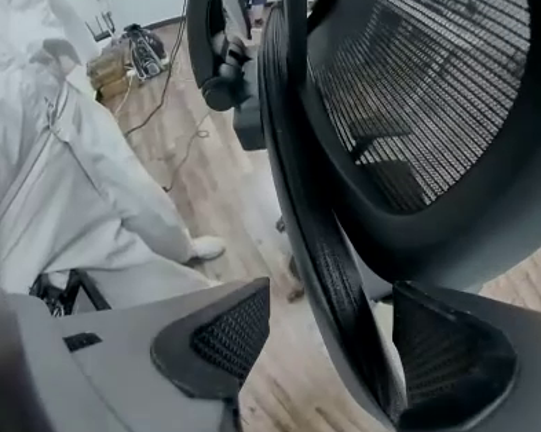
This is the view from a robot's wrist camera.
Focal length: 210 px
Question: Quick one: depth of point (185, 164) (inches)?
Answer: 52.4in

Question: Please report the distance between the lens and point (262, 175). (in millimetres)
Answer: 1286mm

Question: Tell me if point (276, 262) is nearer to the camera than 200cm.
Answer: Yes

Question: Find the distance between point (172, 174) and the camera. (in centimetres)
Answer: 130.8cm

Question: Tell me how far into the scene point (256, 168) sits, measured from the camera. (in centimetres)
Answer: 130.2cm

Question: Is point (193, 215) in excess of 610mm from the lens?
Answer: Yes

